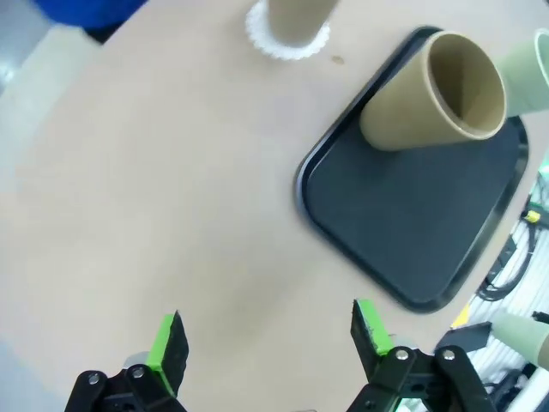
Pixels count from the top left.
(1) Depth-wise, which is further back, pixel (381, 390) or pixel (252, 372)?
Solution: That would be pixel (252, 372).
(2) Between pixel (169, 69) and pixel (139, 144), what's the distance?
Solution: Around 9.3 centimetres, point to point.
(3) Along the viewing direction, how far away is pixel (165, 291)?
Solution: Pixel (165, 291) sits about 32.4 centimetres away.
(4) Estimate the distance between the camera and pixel (169, 69).
Solution: 31.6 centimetres or so.
(5) how far is it pixel (381, 390) to pixel (252, 372)
Solution: 30.0 centimetres or so.
(6) What's the camera depth reading for pixel (9, 151)?
Solution: About 106.2 centimetres from the camera.
(7) How far into the scene is pixel (366, 169), counting from the camera?
Solution: Pixel (366, 169) sits about 33.9 centimetres away.
